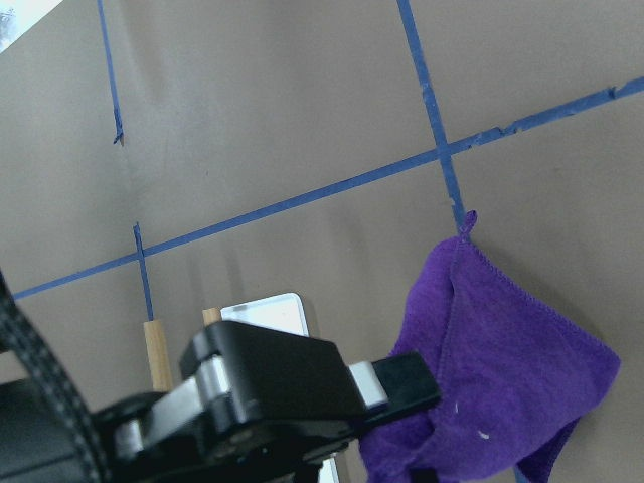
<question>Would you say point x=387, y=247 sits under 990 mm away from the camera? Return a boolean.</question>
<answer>True</answer>
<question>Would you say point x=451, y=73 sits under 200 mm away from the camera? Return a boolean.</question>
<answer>False</answer>
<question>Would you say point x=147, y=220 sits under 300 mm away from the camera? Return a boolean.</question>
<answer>False</answer>
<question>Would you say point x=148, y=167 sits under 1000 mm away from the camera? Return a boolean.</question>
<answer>True</answer>
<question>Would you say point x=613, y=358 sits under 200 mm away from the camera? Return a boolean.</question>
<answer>False</answer>
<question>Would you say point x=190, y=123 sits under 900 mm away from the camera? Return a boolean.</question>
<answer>True</answer>
